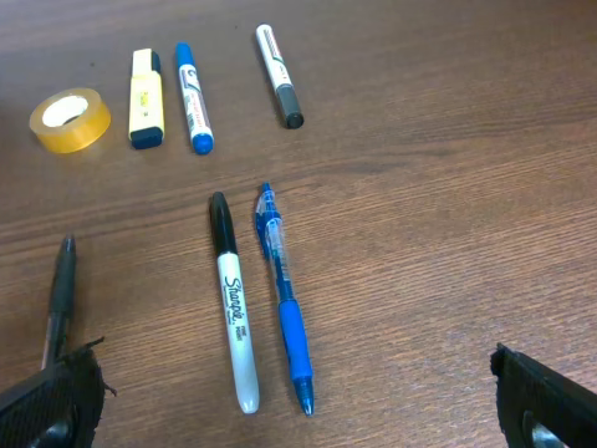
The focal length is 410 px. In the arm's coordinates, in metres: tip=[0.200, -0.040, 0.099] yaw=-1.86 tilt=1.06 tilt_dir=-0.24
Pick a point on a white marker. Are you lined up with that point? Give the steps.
White marker: pixel (239, 337)
Spot straight below the gripper: (317, 440)
Error right in the picture ≈ -0.039 m
Error up in the picture ≈ 0.045 m
Picture right, in the arm's axes = (cos(yaw), sin(yaw)) = (cos(-1.86), sin(-1.86)) = (-0.285, -0.958)
Picture up, in the arm's axes = (-sin(yaw), cos(yaw)) = (0.958, -0.285)
Move = error right × picture right + error up × picture up = -0.039 × (-0.285, -0.958) + 0.045 × (0.958, -0.285) = (0.054, 0.025) m
New position = tip + move = (0.200, -0.040) + (0.054, 0.025) = (0.254, -0.015) m
Distance to move = √(0.054² + 0.025²) = 0.060 m
Lined up (within 0.02 m)? 0.060 ≥ 0.02, so no
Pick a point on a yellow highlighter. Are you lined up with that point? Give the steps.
Yellow highlighter: pixel (146, 122)
Spot straight below the gripper: (317, 440)
Error right in the picture ≈ -0.126 m
Error up in the picture ≈ 0.210 m
Picture right, in the arm's axes = (cos(yaw), sin(yaw)) = (cos(-1.86), sin(-1.86)) = (-0.285, -0.958)
Picture up, in the arm's axes = (-sin(yaw), cos(yaw)) = (0.958, -0.285)
Move = error right × picture right + error up × picture up = -0.126 × (-0.285, -0.958) + 0.210 × (0.958, -0.285) = (0.237, 0.061) m
New position = tip + move = (0.200, -0.040) + (0.237, 0.061) = (0.437, 0.021) m
Distance to move = √(0.237² + 0.061²) = 0.245 m
Lined up (within 0.02 m)? 0.245 ≥ 0.02, so no
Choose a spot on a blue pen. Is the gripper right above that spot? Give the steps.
Blue pen: pixel (268, 217)
Spot straight below the gripper: (317, 440)
Error right in the picture ≈ -0.029 m
Error up in the picture ≈ 0.122 m
Picture right, in the arm's axes = (cos(yaw), sin(yaw)) = (cos(-1.86), sin(-1.86)) = (-0.285, -0.958)
Picture up, in the arm's axes = (-sin(yaw), cos(yaw)) = (0.958, -0.285)
Move = error right × picture right + error up × picture up = -0.029 × (-0.285, -0.958) + 0.122 × (0.958, -0.285) = (0.125, -0.007) m
New position = tip + move = (0.200, -0.040) + (0.125, -0.007) = (0.325, -0.047) m
Distance to move = √(0.125² + (-0.007)²) = 0.125 m
Lined up (within 0.02 m)? 0.125 ≥ 0.02, so no
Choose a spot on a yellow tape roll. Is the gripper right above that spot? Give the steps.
Yellow tape roll: pixel (71, 118)
Spot straight below the gripper: (317, 440)
Error right in the picture ≈ -0.188 m
Error up in the picture ≈ 0.217 m
Picture right, in the arm's axes = (cos(yaw), sin(yaw)) = (cos(-1.86), sin(-1.86)) = (-0.285, -0.958)
Picture up, in the arm's axes = (-sin(yaw), cos(yaw)) = (0.958, -0.285)
Move = error right × picture right + error up × picture up = -0.188 × (-0.285, -0.958) + 0.217 × (0.958, -0.285) = (0.261, 0.118) m
New position = tip + move = (0.200, -0.040) + (0.261, 0.118) = (0.461, 0.078) m
Distance to move = √(0.261² + 0.118²) = 0.286 m
Lined up (within 0.02 m)? 0.286 ≥ 0.02, so no
